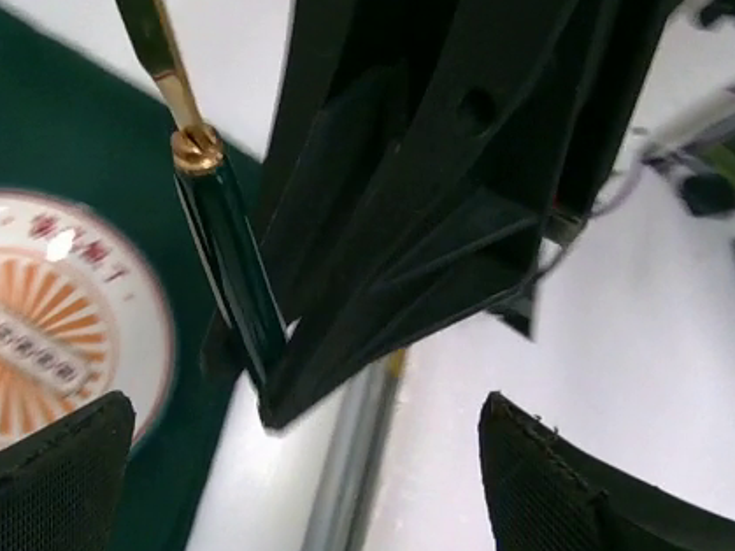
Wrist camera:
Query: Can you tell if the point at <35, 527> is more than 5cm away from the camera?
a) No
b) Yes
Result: b) Yes
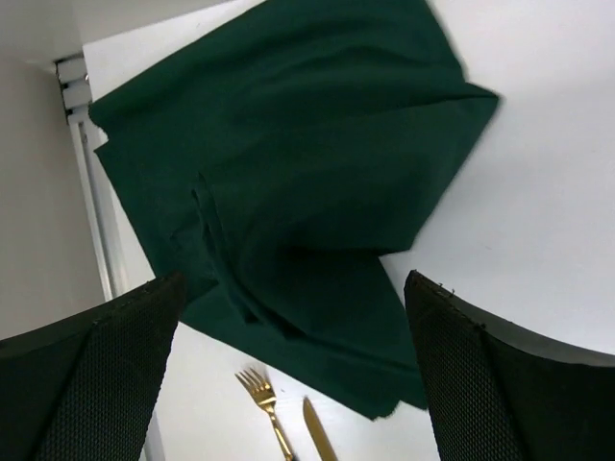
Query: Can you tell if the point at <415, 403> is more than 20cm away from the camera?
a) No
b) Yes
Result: b) Yes
